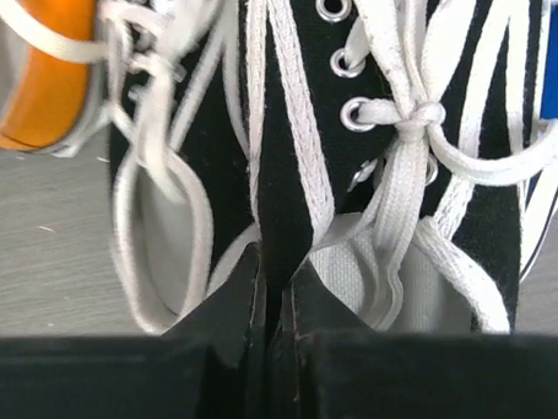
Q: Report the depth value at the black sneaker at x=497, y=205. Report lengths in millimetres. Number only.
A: 115
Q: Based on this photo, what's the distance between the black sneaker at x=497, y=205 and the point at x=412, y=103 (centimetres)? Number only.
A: 3.3
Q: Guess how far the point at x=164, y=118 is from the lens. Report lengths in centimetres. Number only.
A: 19.5
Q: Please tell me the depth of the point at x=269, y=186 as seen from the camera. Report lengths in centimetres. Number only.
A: 11.4
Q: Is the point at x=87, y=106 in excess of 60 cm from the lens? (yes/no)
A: No.
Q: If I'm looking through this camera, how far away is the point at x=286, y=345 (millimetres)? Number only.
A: 76
